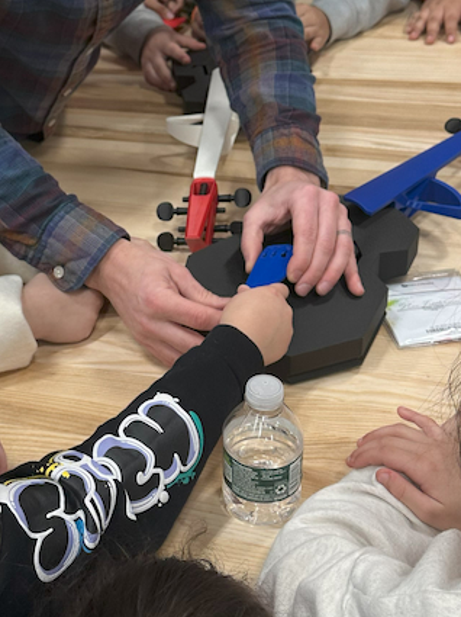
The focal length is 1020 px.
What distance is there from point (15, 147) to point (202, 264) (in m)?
0.27

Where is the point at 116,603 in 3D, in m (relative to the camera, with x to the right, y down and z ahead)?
(-0.09, 0.22, 0.78)

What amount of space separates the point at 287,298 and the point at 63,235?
0.89 ft

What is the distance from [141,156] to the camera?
148cm

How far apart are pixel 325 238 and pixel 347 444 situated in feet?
0.83

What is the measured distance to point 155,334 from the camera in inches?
44.1

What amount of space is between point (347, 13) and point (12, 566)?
1.24 meters

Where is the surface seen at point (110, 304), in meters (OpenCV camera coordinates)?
(-0.14, -0.01, 1.21)

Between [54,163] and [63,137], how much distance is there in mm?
79

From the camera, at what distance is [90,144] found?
1507mm

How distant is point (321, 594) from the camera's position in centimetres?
83

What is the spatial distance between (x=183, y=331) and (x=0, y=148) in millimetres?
323

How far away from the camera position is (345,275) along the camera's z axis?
117 cm

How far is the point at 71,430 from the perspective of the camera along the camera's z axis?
3.44 feet

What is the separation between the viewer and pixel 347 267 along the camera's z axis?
1174 mm

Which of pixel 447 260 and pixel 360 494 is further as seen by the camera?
pixel 447 260

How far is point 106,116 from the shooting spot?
157 cm

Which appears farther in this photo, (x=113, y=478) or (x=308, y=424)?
(x=308, y=424)

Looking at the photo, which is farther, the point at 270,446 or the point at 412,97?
the point at 412,97

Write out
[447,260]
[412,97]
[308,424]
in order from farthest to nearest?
[412,97] > [447,260] > [308,424]

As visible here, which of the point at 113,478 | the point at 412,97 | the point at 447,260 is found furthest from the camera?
the point at 412,97

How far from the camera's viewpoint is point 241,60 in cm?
145

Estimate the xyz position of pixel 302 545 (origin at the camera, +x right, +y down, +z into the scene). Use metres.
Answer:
(0.06, 0.20, 0.88)
